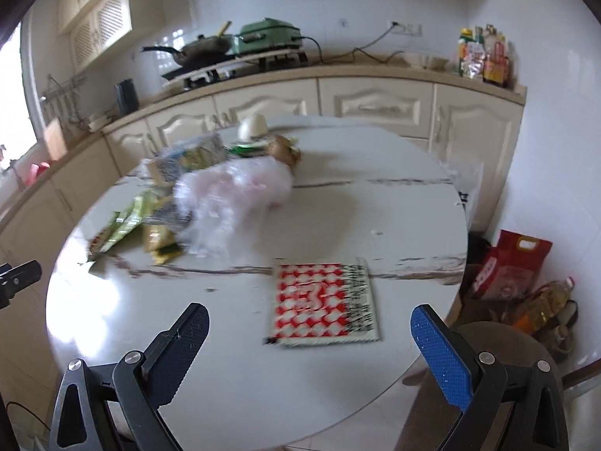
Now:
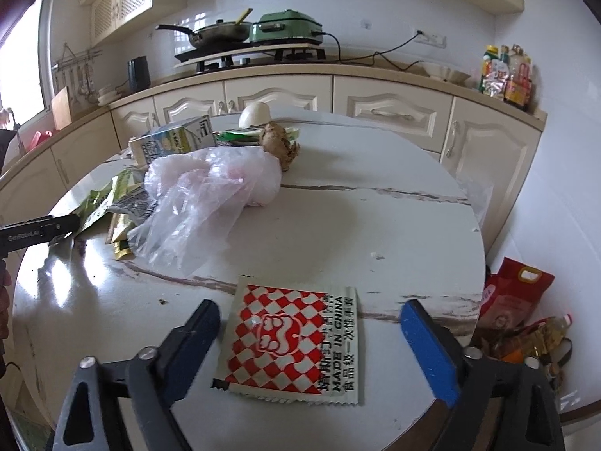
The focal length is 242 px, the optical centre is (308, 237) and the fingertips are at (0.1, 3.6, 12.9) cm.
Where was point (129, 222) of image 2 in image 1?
[166, 231]
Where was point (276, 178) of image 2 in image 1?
[288, 181]
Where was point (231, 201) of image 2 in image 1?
[259, 203]
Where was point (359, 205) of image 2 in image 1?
[358, 195]
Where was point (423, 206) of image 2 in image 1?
[411, 189]
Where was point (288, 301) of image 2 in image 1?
[314, 272]
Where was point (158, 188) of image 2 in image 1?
[193, 200]
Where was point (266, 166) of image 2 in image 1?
[279, 172]
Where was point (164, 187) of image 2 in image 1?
[197, 198]
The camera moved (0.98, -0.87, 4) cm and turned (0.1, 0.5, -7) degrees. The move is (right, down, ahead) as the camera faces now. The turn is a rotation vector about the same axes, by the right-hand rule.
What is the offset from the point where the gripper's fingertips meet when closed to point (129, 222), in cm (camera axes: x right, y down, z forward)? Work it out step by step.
Match in image 1: (166, 231)
Lens distortion: too large to triangulate
Depth ≈ 14.8 cm
Right of the camera ≈ -13.7 cm
Down from the camera ≈ -1.1 cm
From the fingertips = (right, down, depth) − fingertips = (-13.7, -1.1, 14.8) − (0.1, 3.6, 12.9) = (-13.8, -4.7, 1.9) cm
Between the fingers? no
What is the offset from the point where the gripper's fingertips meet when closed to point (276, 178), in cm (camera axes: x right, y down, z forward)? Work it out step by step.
Match in image 1: (288, 181)
Lens distortion: small
Corrected for the turn = (288, 181) rotated by (-0.1, -0.5, 7) degrees = (293, 179)
Parallax in x = 293 − 276 = 17 px
Pixels from centre = 293 − 308 = -15 px
Depth = (focal length × move right − pixels from centre × move ahead) ÷ parallax = (242 × 0.98 − (-15) × 4) ÷ 17 = (237.16 − (-60)) ÷ 17 = 297.16 ÷ 17 = 17.5 cm
Right of the camera = (x − centre x) × depth ÷ focal length = (276 − 308) × 17.5 ÷ 242 = -2.3 cm
Down from the camera = (y − centre y) × depth ÷ focal length = (178 − 237) × 17.5 ÷ 242 = -4.3 cm
From the fingertips = (right, down, depth) − fingertips = (-2.3, -4.3, 17.5) − (0.1, 3.6, 12.9) = (-2.4, -7.9, 4.6) cm
Between the fingers? no
